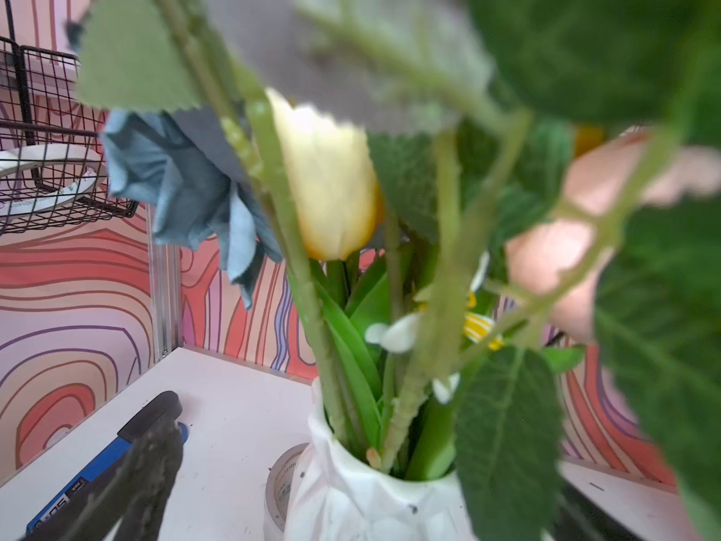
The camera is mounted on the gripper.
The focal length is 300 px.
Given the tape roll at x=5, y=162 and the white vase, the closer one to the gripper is the white vase.
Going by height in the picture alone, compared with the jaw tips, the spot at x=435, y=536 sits lower.
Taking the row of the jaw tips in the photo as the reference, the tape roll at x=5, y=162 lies above it.
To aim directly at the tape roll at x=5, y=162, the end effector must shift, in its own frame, up.
